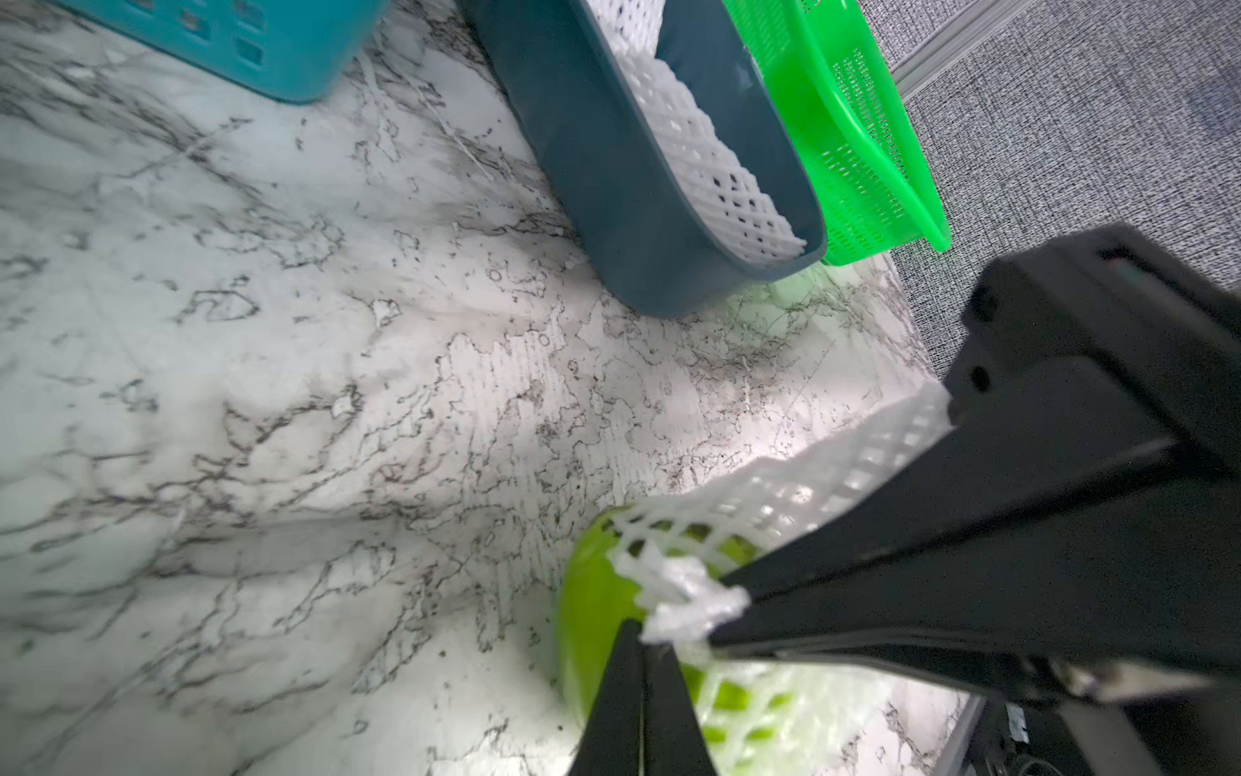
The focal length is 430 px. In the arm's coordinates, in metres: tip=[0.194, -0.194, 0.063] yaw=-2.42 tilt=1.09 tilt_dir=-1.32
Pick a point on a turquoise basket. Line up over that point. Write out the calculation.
Turquoise basket: at (278, 46)
Where the gripper would land: (575, 637)
Offset right in the picture ≈ -0.099 m
Offset up in the picture ≈ 0.137 m
Picture right, in the arm's axes = (cos(yaw), sin(yaw)) = (cos(-2.42), sin(-2.42)) = (-0.751, -0.661)
Picture up, in the arm's axes = (-sin(yaw), cos(yaw)) = (0.661, -0.751)
Move = offset right × picture right + offset up × picture up = -0.099 × (-0.751, -0.661) + 0.137 × (0.661, -0.751) = (0.165, -0.037) m
Target = tip + move = (0.194, -0.194) + (0.165, -0.037) = (0.359, -0.231) m
Length of the move = √(0.165² + (-0.037)²) = 0.169 m
Lined up before moving (within 0.02 m)? 0.169 ≥ 0.02, so no
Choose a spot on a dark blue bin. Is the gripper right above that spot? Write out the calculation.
Dark blue bin: at (661, 262)
Where the gripper would land: (575, 637)
Offset right in the picture ≈ 0.031 m
Offset up in the picture ≈ 0.129 m
Picture right, in the arm's axes = (cos(yaw), sin(yaw)) = (cos(-2.42), sin(-2.42)) = (-0.751, -0.661)
Picture up, in the arm's axes = (-sin(yaw), cos(yaw)) = (0.661, -0.751)
Move = offset right × picture right + offset up × picture up = 0.031 × (-0.751, -0.661) + 0.129 × (0.661, -0.751) = (0.062, -0.117) m
Target = tip + move = (0.194, -0.194) + (0.062, -0.117) = (0.256, -0.311) m
Length of the move = √(0.062² + (-0.117)²) = 0.132 m
Lined up (within 0.02 m)? 0.132 ≥ 0.02, so no
